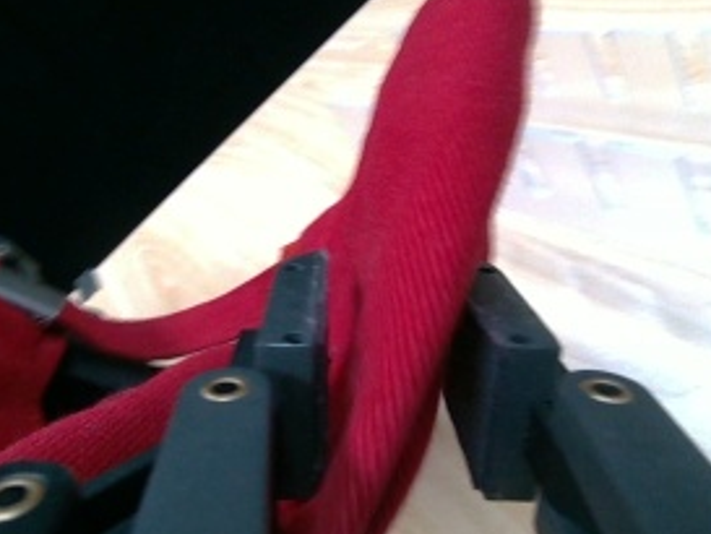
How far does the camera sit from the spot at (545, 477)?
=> 73 millimeters.
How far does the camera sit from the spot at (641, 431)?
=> 65 millimeters.
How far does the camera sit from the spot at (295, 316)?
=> 84 millimeters.
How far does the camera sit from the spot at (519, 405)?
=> 77 millimeters.
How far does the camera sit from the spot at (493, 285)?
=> 94 millimeters.
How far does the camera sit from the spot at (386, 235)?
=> 91 millimeters.
